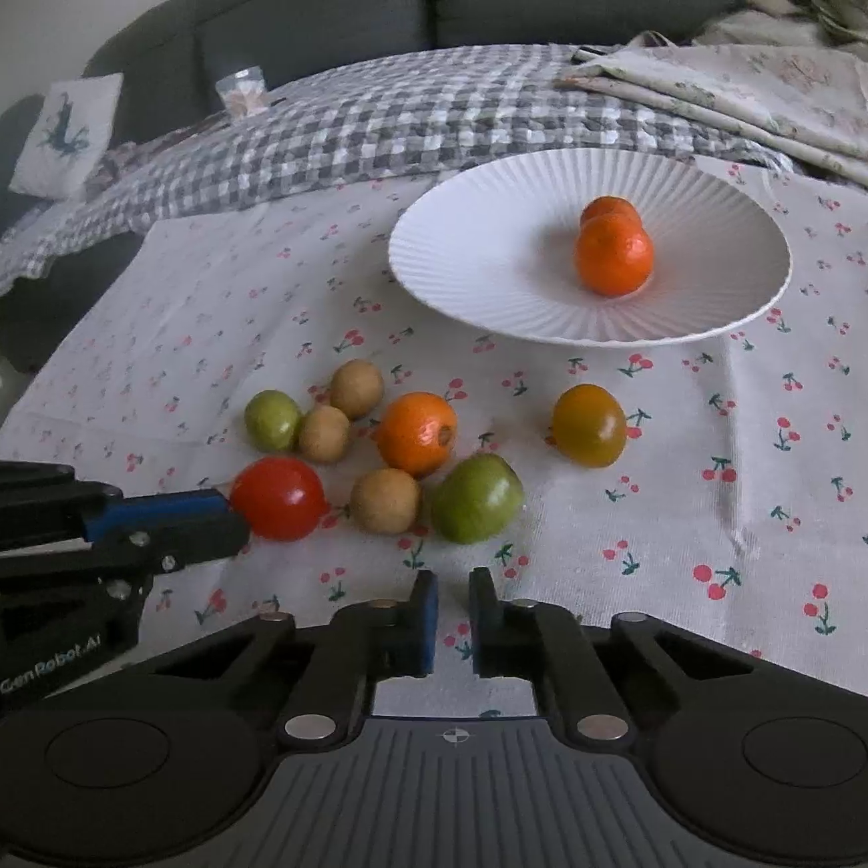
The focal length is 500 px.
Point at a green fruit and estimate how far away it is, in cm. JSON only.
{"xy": [481, 495], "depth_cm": 16.7}
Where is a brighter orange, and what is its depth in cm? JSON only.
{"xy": [614, 248], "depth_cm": 21.3}
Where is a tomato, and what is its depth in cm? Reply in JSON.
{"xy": [276, 493], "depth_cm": 18.1}
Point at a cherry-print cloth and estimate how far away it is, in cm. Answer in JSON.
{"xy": [792, 505], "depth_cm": 15.8}
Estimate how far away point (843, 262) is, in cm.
22.2
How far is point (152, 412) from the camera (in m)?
0.275
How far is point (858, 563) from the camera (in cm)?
13.6
